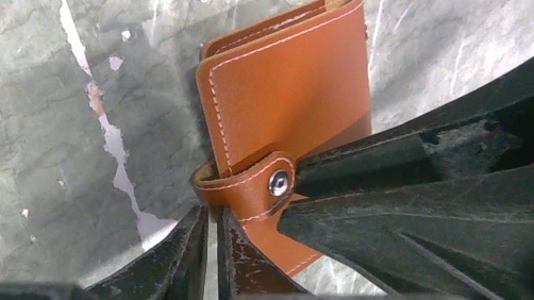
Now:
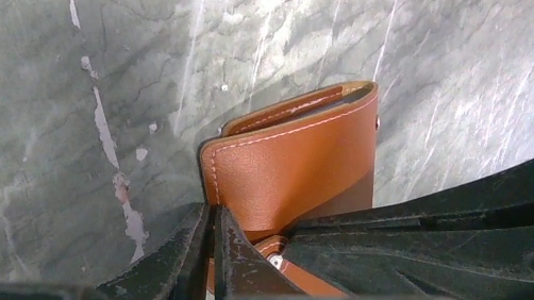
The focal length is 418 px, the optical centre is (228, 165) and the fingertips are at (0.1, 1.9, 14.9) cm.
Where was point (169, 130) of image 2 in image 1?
[144, 40]
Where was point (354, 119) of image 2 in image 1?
[339, 28]
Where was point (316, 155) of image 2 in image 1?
[307, 68]
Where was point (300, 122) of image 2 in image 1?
[286, 32]
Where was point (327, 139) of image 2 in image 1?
[314, 50]
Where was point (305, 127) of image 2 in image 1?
[291, 36]
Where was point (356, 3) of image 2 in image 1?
out of view
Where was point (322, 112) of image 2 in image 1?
[306, 20]
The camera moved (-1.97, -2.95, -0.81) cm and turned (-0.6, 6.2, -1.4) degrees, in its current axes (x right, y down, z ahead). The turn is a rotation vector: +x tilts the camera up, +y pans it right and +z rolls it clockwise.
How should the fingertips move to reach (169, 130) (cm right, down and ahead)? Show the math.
Same point in image 1: (144, 40)
Lens distortion: small
Corrected for the turn = (144, 40) rotated by (0.6, -6.2, 1.4) degrees = (99, 29)
Disparity in y = 29 - 130 = -101 px
Pixels from centre = 29 - 165 = -136 px
Depth = (focal length × move down - pixels from centre × move ahead) / disparity = (418 × (-2.95) - (-136) × (-0.81)) / (-101) = (-1233.1 - 110.16) / (-101) = -1343.26 / (-101) = 13.3 cm
Right of the camera = (x - centre x) × depth / focal length = (169 - 228) × 13.3 / 418 = -1.9 cm
Down from the camera = (y - centre y) × depth / focal length = (130 - 165) × 13.3 / 418 = -1.1 cm
From the fingertips = (right, down, depth) - fingertips = (-1.9, -1.1, 13.3) - (0.1, 1.9, 14.9) = (-2.0, -3.0, -1.6) cm
If I closed now, would that point be between the fingertips? no
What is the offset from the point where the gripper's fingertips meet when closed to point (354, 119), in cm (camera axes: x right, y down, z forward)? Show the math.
Same point in image 1: (339, 28)
Lens distortion: small
Corrected for the turn = (339, 28) rotated by (0.6, -6.2, 1.4) degrees = (295, 28)
Disparity in y = 28 - 119 = -91 px
Pixels from centre = 28 - 165 = -137 px
Depth = (focal length × move down - pixels from centre × move ahead) / disparity = (418 × (-2.95) - (-137) × (-0.81)) / (-91) = (-1233.1 - 110.97) / (-91) = -1344.07 / (-91) = 14.8 cm
Right of the camera = (x - centre x) × depth / focal length = (354 - 228) × 14.8 / 418 = 4.5 cm
Down from the camera = (y - centre y) × depth / focal length = (119 - 165) × 14.8 / 418 = -1.6 cm
From the fingertips = (right, down, depth) - fingertips = (4.5, -1.6, 14.8) - (0.1, 1.9, 14.9) = (4.4, -3.5, -0.1) cm
If I closed now, would that point be between the fingertips? no
